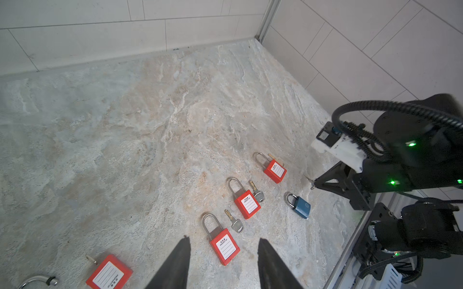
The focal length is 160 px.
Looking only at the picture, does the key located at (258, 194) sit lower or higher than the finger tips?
Higher
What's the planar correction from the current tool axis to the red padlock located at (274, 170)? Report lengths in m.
0.132 m to the right, then 0.131 m down
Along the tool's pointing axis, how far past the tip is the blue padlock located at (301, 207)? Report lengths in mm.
229 mm
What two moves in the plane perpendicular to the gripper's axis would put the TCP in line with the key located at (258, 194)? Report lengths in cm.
8.6 cm to the right, then 16.7 cm down
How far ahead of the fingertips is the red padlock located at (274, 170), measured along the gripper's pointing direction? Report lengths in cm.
28.4 cm
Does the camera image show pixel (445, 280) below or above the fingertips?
Below
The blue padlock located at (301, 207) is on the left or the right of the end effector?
Right
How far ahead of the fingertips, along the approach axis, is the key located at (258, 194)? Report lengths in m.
0.241 m
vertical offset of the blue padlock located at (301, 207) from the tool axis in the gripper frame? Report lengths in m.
0.195 m down
